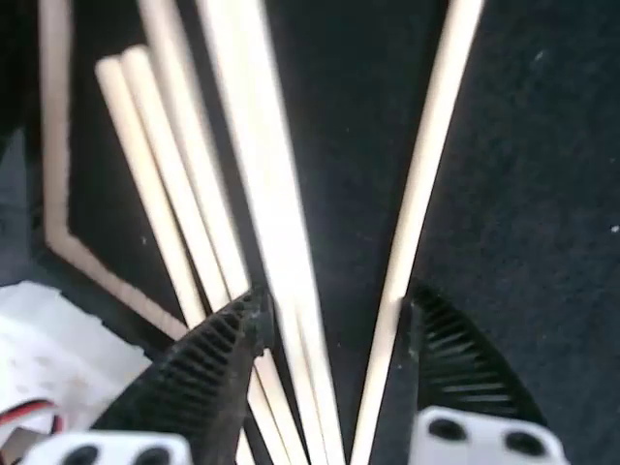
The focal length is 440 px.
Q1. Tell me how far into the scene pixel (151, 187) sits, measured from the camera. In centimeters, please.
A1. Pixel (151, 187) sits about 10.5cm away.

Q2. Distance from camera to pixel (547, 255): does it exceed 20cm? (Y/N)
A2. N

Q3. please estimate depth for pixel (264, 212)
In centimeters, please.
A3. About 10.6cm from the camera.

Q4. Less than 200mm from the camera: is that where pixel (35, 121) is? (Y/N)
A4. Y

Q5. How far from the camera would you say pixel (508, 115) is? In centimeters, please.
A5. I'd estimate 8.9cm.

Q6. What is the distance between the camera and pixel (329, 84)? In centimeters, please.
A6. 8.9cm or so.

